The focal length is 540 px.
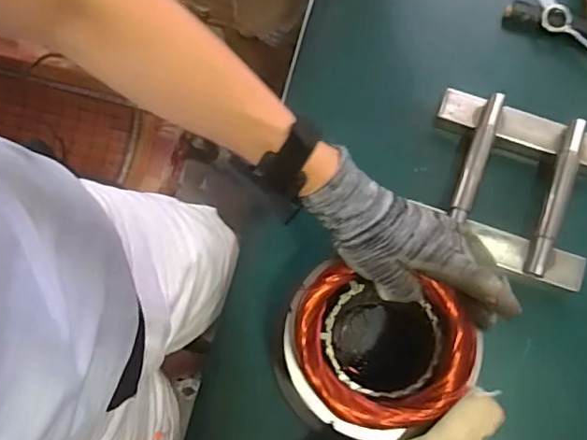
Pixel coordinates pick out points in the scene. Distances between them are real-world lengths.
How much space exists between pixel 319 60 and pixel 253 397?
1.316ft

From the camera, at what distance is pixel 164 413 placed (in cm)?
61.9

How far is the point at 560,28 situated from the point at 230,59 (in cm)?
45.2

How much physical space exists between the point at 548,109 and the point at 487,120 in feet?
0.332

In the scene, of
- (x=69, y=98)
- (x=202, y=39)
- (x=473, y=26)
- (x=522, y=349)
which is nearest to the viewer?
(x=202, y=39)

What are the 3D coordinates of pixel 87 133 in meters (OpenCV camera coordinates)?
(-0.316, -0.133, 0.860)

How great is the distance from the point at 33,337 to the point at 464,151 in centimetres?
48.0

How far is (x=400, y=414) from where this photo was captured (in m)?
0.383

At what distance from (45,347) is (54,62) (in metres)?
0.673

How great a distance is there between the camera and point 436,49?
2.074 feet

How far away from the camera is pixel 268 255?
1.974 ft

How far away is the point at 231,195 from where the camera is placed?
1330mm

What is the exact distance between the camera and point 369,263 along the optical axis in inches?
15.27

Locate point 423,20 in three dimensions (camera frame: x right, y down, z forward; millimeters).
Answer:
(152, -230, 634)

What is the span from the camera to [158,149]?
2.818 ft

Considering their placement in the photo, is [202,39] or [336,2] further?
[336,2]

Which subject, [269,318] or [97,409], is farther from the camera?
[269,318]

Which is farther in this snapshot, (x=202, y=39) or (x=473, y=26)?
(x=473, y=26)

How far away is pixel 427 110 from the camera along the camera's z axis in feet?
2.075

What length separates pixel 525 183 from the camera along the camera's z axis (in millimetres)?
596

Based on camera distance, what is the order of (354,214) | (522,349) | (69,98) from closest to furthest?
(354,214) → (522,349) → (69,98)

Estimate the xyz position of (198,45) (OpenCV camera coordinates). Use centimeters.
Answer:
(-5.9, -10.9, 34.8)

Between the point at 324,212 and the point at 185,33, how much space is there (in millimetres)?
151
